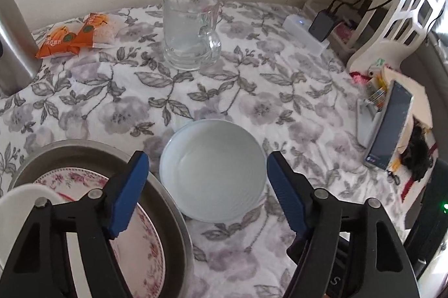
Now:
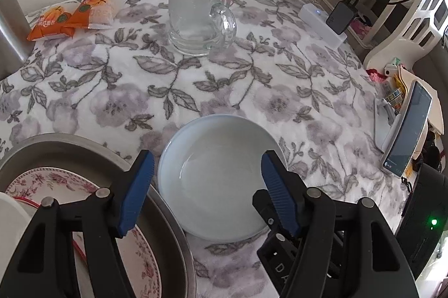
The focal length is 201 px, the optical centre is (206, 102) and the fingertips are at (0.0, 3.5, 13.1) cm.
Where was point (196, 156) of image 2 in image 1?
[190, 155]
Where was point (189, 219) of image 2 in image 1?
[188, 206]
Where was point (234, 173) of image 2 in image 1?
[224, 169]
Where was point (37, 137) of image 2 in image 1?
[52, 144]
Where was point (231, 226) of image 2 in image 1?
[225, 212]
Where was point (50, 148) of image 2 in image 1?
[67, 152]
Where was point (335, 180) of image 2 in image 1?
[317, 174]
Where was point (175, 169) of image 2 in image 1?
[173, 166]
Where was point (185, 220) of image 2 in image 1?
[185, 207]
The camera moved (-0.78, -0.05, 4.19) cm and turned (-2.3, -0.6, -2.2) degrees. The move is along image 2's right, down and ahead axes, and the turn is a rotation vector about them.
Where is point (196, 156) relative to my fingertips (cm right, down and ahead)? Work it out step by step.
Same point in image 1: (190, 155)
Lens distortion: small
With the camera's turn undone = (190, 155) rotated by (2.3, 0.6, 2.2) degrees = (190, 146)
Parallax in y = 146 - 156 = -10 px
Pixels from centre = 146 - 102 = 44 px
Depth = (focal length · move down - pixels from centre · move ahead) / parallax = (201 · (-0.05) - 44 · 4.19) / (-10) = (-10.05 - 184.36) / (-10) = -194.41 / (-10) = 19.4 cm
Right of the camera ≈ -0.9 cm
Down from the camera ≈ 5.4 cm
From the fingertips = (right, down, depth) - fingertips = (-0.9, 5.4, 19.4) - (0.0, 3.5, 13.1) = (-0.9, 1.9, 6.3) cm
Is that point where the fingertips would close? no
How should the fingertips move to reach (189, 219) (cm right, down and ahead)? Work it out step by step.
Same point in image 1: (188, 206)
Lens distortion: too large to triangulate
Depth by eye ≈ 14.9 cm
Right of the camera ≈ -1.4 cm
Down from the camera ≈ 9.9 cm
From the fingertips = (right, down, depth) - fingertips = (-1.4, 9.9, 14.9) - (0.0, 3.5, 13.1) = (-1.4, 6.4, 1.8) cm
Is that point where the fingertips would close? no
